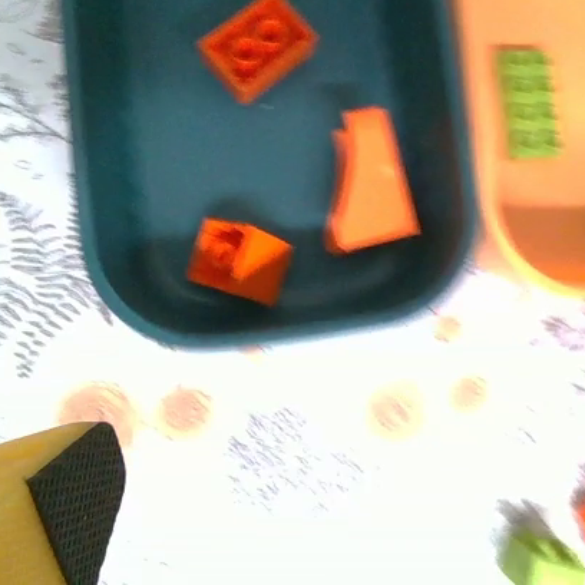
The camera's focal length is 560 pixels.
Is the small reddish-orange plastic brick at pixel [260, 46] too wide for the fingers, given they open to 0.9 inches? Yes.
In the photo, does the teal bin at pixel [171, 154] lie right or left of the small reddish-orange plastic brick at pixel [260, 46]? Left.
The small reddish-orange plastic brick at pixel [260, 46] doesn't move. Which way, right or left, does the green brick at pixel [535, 559] need to travel in the image to reach it? Left.
Moving the teal bin at pixel [171, 154] toward the green brick at pixel [535, 559]: up or down, as seen in the picture? Down.
As seen in the frame, should the small reddish-orange plastic brick at pixel [260, 46] be carried up or down to reach the teal bin at pixel [171, 154]? Down.
